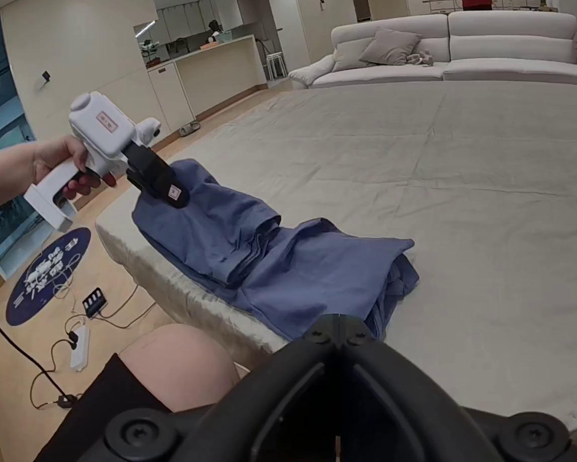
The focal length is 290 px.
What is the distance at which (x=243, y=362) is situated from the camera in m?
0.397

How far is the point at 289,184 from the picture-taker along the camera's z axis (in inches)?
23.09

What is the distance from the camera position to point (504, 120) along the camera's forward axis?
52.6 cm

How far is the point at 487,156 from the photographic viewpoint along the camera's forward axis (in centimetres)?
44.2

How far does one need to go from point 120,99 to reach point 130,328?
8.741ft

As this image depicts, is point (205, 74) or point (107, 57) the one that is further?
point (205, 74)

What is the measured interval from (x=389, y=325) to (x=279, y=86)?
4631mm

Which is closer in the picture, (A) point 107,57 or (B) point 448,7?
(A) point 107,57

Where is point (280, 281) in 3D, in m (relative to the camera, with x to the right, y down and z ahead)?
(-0.011, 0.061, 0.347)

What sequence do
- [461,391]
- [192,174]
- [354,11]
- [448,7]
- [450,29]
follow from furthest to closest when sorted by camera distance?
[354,11] > [448,7] > [450,29] > [192,174] > [461,391]

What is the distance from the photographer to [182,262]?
40.3 cm

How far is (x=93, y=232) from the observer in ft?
6.481

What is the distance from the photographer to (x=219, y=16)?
15.701 ft

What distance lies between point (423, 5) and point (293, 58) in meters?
2.755

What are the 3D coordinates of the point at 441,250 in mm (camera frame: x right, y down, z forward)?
(197, 30, 335)

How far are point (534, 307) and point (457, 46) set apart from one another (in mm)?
2394

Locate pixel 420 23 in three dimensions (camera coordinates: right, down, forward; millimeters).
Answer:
(1058, -1747, 1790)

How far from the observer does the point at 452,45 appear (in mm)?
1705

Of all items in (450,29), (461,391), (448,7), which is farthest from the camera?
(448,7)

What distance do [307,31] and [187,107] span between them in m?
2.620

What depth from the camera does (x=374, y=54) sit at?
1.957m

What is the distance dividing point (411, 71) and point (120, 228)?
1.999 m

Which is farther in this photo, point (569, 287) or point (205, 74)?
point (205, 74)
